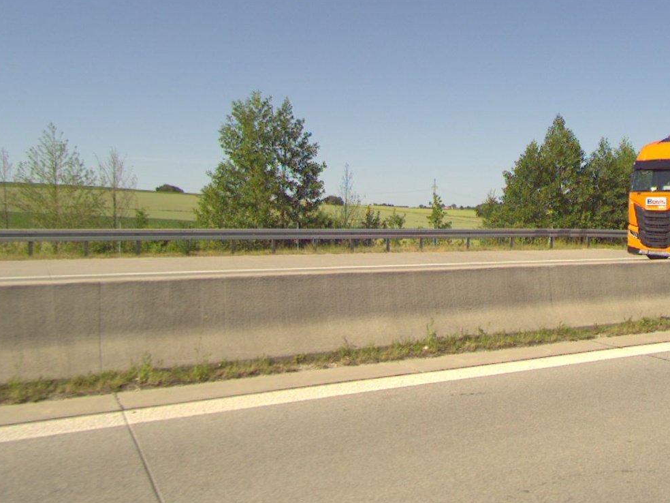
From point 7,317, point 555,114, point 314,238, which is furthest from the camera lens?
point 555,114

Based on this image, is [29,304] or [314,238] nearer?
[29,304]

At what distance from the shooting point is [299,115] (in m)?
26.1

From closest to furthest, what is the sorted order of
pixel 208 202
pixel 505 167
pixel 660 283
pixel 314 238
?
pixel 660 283
pixel 314 238
pixel 208 202
pixel 505 167

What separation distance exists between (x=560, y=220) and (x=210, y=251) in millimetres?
16973

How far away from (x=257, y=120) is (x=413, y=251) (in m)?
8.60

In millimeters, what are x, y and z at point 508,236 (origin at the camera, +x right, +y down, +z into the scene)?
(7719, -622, 29100)

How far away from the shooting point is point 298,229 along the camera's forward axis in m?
21.7

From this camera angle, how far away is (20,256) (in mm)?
17515

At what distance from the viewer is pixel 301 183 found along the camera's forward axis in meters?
25.8

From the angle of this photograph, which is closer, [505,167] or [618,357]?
[618,357]

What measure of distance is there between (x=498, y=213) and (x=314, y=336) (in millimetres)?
26640

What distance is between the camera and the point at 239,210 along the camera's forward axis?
89.8ft

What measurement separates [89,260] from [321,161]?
1161 cm

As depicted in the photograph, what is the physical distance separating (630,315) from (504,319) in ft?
6.27

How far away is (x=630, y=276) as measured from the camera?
8533mm

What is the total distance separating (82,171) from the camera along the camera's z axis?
923 inches

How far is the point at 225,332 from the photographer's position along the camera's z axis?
20.7 ft

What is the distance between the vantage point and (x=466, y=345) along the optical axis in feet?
22.7

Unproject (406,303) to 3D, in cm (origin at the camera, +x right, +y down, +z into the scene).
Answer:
(77, 53, 715)

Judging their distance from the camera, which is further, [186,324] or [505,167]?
[505,167]

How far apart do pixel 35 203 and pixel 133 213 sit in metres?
3.07

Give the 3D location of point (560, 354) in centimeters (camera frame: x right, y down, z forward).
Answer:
(224, 98, 651)
